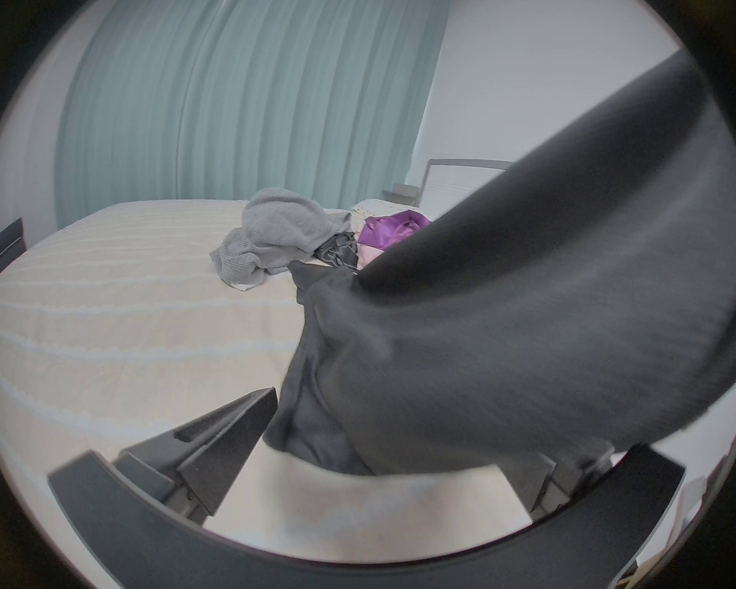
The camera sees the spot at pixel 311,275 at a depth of 28 centimeters.
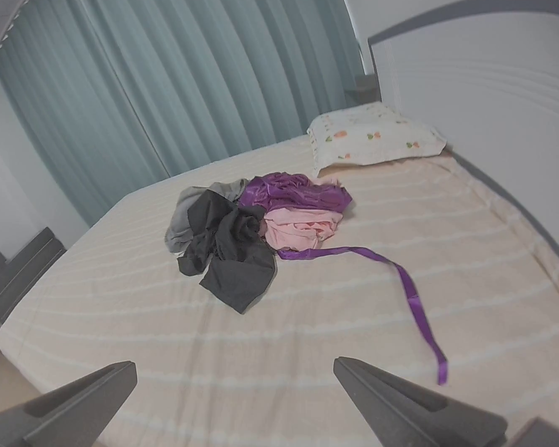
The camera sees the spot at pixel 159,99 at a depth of 143 centimeters.
